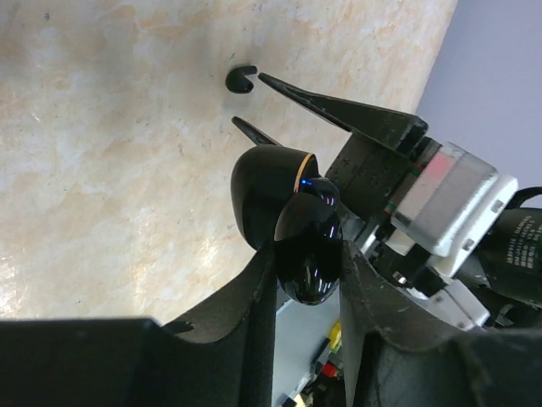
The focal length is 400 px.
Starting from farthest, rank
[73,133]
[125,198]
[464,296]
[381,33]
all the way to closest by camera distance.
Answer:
[381,33]
[125,198]
[73,133]
[464,296]

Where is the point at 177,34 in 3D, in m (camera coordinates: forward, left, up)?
(0.229, 0.052, 0.094)

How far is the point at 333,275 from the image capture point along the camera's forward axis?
0.134 m

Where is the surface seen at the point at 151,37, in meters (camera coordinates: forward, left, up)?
(0.216, 0.062, 0.087)

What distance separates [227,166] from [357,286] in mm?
239

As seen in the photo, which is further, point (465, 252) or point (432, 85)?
point (432, 85)

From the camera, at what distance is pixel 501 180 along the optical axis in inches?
5.83

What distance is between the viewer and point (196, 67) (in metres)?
0.251

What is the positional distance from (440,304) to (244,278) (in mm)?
90

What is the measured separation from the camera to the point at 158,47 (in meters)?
0.223

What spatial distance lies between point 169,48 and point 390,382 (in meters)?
0.219

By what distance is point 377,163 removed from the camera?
0.220m

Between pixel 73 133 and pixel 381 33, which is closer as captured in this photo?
pixel 73 133

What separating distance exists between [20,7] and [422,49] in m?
0.599

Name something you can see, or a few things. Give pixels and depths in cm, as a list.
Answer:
- glossy black rounded case (307, 240): 12.6 cm

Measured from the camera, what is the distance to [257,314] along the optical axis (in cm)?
8.7

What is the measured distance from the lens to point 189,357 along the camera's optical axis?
0.044 m

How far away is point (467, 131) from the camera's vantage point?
30.55 inches
